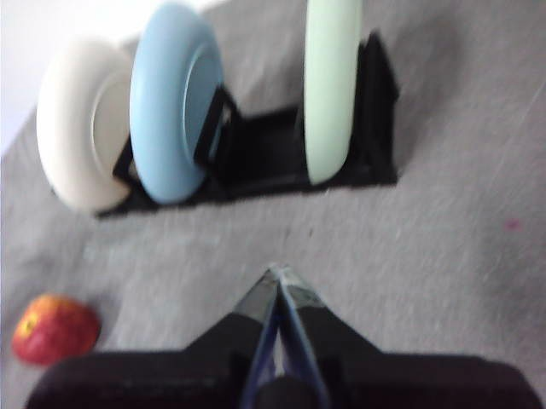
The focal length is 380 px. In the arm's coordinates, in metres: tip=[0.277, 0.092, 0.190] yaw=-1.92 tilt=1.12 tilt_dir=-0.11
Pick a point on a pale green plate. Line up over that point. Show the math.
Pale green plate: pixel (331, 84)
Where the gripper would land: (392, 396)
Error right in the image: about 0.022 m, ignoring height (the point only appears left of the landing spot because of the viewpoint)
Error up in the image: about 0.137 m
Image right, in the arm's axes = (cos(yaw), sin(yaw)) = (cos(-1.92), sin(-1.92)) = (-0.342, -0.940)
Image up, in the arm's axes = (-sin(yaw), cos(yaw)) = (0.940, -0.342)
Move = error right * image right + error up * image up = 0.022 * (-0.342, -0.940) + 0.137 * (0.940, -0.342) = (0.121, -0.068) m
New position = tip + move = (0.277, 0.092) + (0.121, -0.068) = (0.398, 0.024) m
Length of the move = sqrt(0.121^2 + (-0.068)^2) = 0.139 m
Lined up before moving (within 0.02 m)? 0.139 >= 0.02, so no
